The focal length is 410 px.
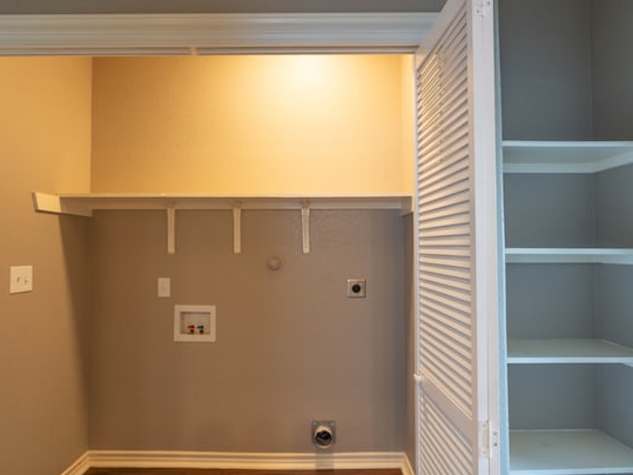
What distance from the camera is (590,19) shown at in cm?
165

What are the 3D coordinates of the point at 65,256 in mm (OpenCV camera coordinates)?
(-1436, 111, 2272)

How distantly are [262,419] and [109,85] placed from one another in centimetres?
231

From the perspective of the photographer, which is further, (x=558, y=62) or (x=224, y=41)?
(x=558, y=62)

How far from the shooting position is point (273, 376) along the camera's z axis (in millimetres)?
2509

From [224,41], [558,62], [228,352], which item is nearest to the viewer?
[224,41]

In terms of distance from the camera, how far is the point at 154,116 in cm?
257

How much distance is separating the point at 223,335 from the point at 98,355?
0.80 m

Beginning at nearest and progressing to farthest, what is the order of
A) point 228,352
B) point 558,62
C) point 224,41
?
point 224,41 < point 558,62 < point 228,352

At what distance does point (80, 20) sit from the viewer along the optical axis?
135 centimetres

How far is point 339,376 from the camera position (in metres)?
2.51

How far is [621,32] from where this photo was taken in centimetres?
150

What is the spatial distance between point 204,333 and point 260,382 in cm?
46

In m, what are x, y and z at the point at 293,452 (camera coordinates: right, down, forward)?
(-0.15, 1.32, 2.49)

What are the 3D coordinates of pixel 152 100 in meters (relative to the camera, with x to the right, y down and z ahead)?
(-1.05, -0.87, 2.56)

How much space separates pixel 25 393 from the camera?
76.8 inches

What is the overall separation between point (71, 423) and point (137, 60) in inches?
88.1

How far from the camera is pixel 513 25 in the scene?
5.43 ft

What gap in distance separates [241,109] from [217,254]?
0.93 m

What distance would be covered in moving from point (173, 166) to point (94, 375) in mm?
1406

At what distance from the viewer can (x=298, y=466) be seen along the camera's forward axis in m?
2.47

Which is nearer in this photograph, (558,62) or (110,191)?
(558,62)
